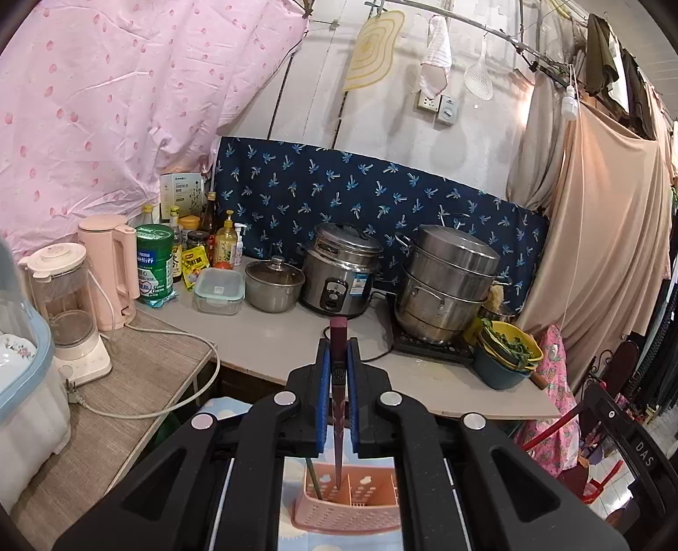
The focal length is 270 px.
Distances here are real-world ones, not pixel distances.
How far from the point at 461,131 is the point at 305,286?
0.926 meters

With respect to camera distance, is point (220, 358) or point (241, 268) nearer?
point (220, 358)

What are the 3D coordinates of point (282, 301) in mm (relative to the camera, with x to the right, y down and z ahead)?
(-170, 79, 800)

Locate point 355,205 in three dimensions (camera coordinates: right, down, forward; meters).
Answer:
(0.061, -0.267, 1.002)

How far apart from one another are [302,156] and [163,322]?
753mm

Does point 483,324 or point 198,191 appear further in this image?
point 198,191

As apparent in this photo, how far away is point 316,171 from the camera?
971 millimetres

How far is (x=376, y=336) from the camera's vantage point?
2.714 ft

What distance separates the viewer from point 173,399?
0.378m

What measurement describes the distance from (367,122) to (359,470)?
113.8 centimetres

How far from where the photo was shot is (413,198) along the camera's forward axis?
970 millimetres

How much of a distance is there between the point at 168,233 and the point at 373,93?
942mm

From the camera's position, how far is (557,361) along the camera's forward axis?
2.552ft

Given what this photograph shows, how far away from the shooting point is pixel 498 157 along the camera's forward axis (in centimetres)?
98.8

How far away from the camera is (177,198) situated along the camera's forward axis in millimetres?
827

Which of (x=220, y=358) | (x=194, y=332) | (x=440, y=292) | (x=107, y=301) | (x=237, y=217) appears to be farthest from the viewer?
(x=237, y=217)

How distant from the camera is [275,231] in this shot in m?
1.111
